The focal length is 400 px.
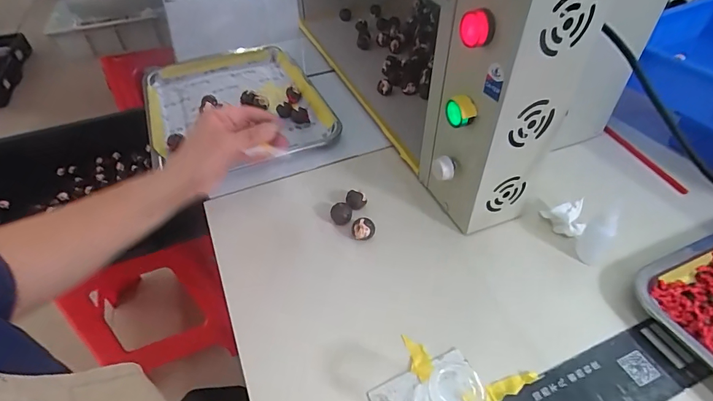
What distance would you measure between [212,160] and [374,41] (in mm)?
537

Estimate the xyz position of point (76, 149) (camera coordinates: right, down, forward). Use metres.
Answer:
(-0.735, -0.133, 1.041)

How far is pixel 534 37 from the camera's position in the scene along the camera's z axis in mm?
304

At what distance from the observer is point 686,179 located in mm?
526

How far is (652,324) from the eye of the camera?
37.7 cm

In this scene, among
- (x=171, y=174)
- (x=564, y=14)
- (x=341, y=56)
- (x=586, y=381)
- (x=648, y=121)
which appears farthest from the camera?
(x=341, y=56)

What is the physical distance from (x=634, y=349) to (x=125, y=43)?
6.016ft

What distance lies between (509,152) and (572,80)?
82 mm

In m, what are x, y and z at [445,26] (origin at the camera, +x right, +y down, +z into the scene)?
(0.098, -0.190, 0.434)

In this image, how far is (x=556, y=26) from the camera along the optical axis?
1.008 feet

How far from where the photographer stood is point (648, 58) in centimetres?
53.6

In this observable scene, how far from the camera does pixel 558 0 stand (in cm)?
29.2

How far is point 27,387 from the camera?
0.677 ft

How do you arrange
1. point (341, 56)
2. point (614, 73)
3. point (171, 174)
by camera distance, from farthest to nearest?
point (341, 56)
point (614, 73)
point (171, 174)

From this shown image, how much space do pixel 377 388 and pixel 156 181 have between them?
293 mm

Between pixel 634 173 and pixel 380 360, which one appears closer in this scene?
pixel 380 360

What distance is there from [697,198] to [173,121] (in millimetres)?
749

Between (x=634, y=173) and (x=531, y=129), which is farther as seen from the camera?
(x=634, y=173)

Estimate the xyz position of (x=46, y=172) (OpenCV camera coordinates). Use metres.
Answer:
(-0.803, -0.072, 1.026)

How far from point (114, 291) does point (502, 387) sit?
140.0 centimetres

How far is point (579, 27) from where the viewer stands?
319 millimetres

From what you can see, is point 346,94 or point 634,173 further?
point 346,94

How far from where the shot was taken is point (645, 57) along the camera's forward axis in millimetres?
533
